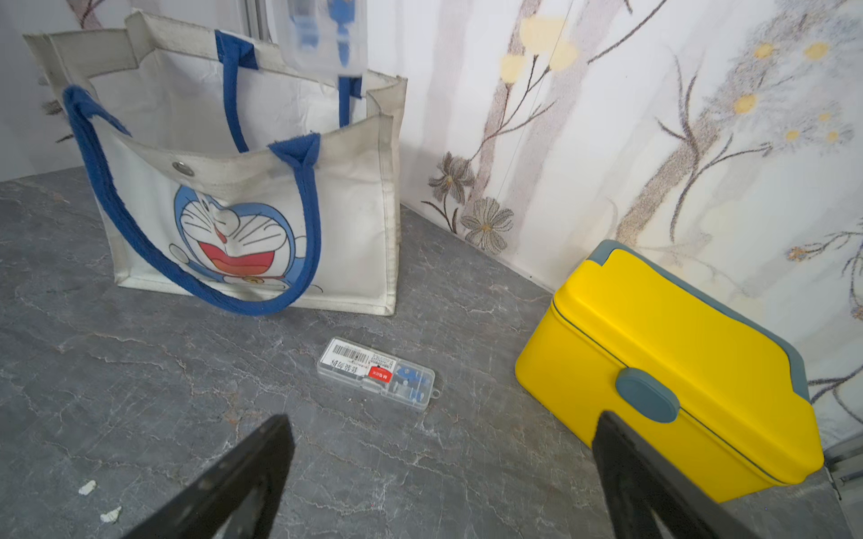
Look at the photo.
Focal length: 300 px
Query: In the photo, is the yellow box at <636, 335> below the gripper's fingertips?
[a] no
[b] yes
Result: [a] no
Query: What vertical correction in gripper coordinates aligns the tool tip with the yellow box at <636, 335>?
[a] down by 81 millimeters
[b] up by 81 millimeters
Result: [a] down by 81 millimeters
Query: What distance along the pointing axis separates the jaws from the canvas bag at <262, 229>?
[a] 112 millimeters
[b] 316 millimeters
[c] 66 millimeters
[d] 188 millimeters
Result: [d] 188 millimeters
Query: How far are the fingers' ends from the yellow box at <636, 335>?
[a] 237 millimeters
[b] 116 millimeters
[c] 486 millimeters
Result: [a] 237 millimeters
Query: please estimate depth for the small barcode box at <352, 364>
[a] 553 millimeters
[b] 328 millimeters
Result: [b] 328 millimeters
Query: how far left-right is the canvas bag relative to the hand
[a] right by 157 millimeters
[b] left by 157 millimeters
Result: [b] left by 157 millimeters
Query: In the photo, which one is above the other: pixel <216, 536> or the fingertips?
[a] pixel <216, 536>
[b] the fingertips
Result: [b] the fingertips
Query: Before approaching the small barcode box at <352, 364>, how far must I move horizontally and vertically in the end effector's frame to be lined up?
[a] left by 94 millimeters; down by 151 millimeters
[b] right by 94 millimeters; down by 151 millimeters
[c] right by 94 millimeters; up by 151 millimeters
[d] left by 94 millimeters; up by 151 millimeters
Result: [a] left by 94 millimeters; down by 151 millimeters
